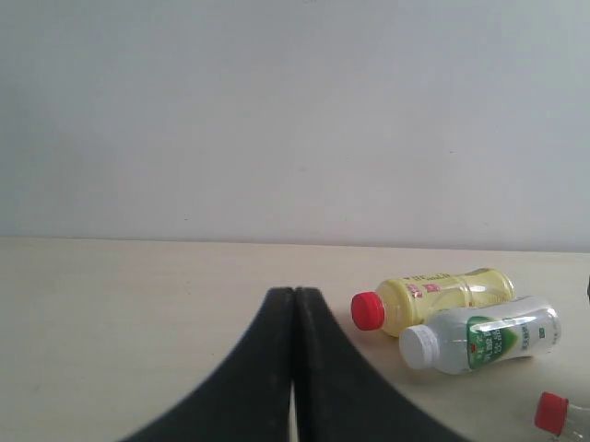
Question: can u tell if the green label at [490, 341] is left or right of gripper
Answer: Right

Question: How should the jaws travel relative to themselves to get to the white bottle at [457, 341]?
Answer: 155 mm right, then 207 mm down, then 260 mm forward

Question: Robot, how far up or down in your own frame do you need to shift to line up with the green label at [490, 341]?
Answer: 213 mm down

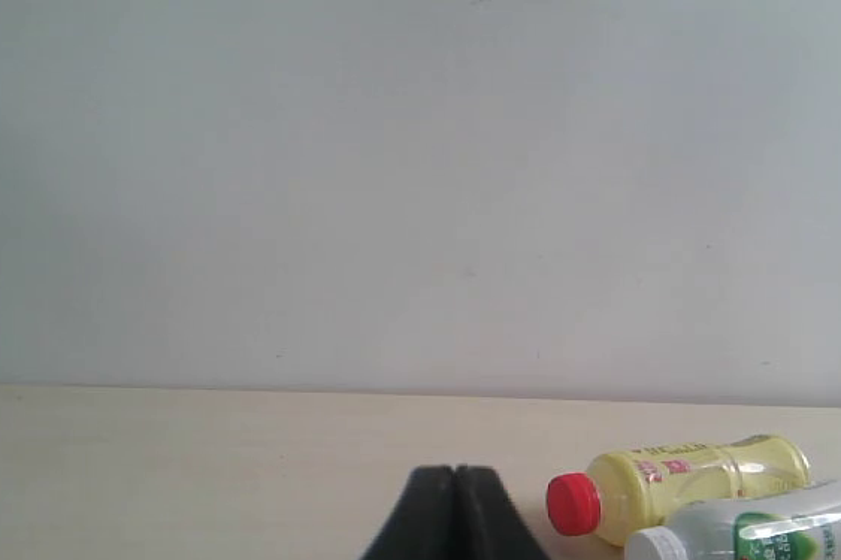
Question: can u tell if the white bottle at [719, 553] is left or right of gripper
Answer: Right

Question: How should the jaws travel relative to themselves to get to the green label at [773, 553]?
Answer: 191 mm right, then 213 mm down, then 269 mm forward

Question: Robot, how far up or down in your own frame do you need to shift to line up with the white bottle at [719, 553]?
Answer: 207 mm down

